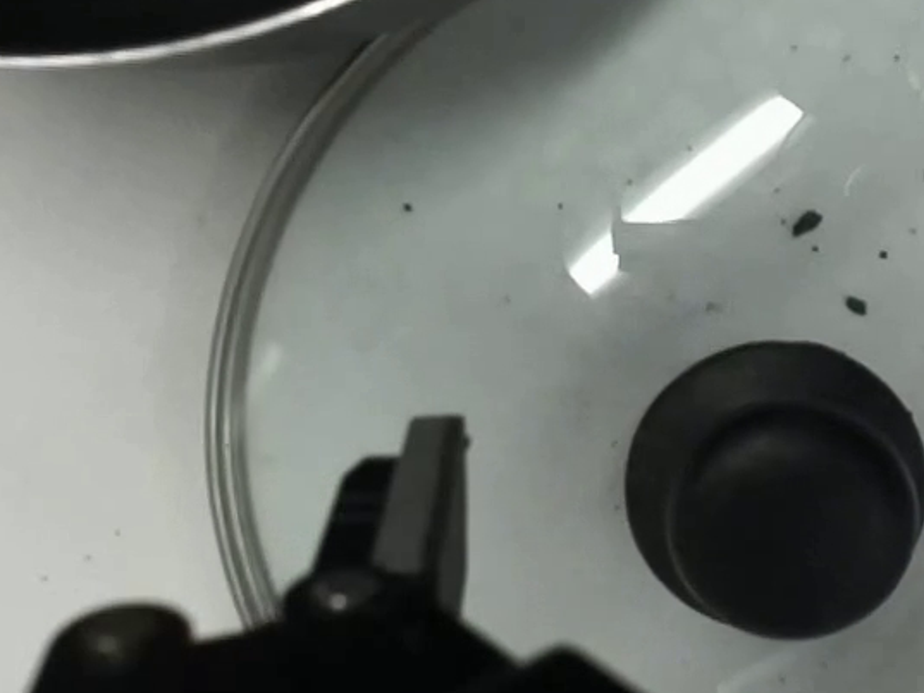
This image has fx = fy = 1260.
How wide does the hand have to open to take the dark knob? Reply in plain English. The dark knob measures 0.066m across.
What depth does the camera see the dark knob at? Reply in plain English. The camera sees the dark knob at a depth of 0.272m.
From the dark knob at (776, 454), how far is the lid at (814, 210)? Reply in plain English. Taking depth into account, the dark knob at (776, 454) and the lid at (814, 210) are 0.057m apart.
